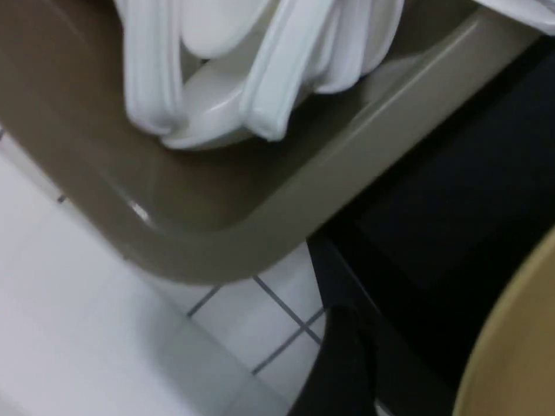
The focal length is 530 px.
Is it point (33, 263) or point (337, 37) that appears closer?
point (337, 37)

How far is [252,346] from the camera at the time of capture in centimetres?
24.1

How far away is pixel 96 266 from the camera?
0.249m

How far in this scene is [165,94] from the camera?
0.501 feet

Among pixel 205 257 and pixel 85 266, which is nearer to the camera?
pixel 205 257

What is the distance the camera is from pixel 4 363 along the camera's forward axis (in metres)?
0.263

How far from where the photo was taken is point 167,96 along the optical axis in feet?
0.502

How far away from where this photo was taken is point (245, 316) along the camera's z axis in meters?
0.239

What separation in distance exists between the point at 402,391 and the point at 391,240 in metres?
0.065

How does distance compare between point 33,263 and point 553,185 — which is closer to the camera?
point 553,185

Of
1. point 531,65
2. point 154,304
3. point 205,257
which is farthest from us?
point 154,304

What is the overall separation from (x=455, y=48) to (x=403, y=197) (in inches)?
4.01

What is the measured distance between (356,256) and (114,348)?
123mm

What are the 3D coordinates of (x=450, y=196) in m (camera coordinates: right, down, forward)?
(0.071, -0.005, 0.218)

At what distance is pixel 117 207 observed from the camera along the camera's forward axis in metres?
0.142

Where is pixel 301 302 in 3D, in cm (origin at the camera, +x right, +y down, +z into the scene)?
(1.1, 4.2, 23.4)

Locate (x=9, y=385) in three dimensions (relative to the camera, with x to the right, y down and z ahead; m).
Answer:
(-0.132, 0.088, 0.264)

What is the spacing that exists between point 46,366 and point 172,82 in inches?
6.88

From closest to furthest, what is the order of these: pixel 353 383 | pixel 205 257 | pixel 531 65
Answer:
pixel 353 383 < pixel 205 257 < pixel 531 65

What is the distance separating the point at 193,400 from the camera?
248 mm

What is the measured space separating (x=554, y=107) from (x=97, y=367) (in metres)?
0.230

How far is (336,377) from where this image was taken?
89mm

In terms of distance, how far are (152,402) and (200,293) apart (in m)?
0.059
